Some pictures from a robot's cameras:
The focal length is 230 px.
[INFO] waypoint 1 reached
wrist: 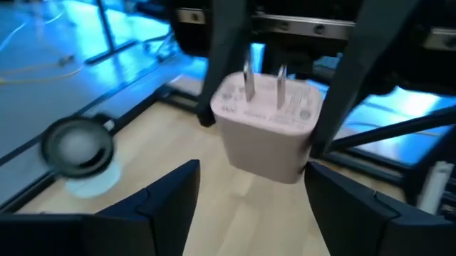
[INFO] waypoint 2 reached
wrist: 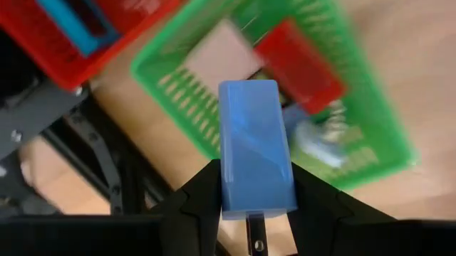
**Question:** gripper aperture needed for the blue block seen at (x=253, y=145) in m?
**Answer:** ~0.025 meters

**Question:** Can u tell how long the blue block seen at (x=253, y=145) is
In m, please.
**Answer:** ~0.052 meters

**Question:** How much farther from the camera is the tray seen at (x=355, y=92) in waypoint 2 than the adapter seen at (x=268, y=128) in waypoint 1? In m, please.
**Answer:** 0.055 meters

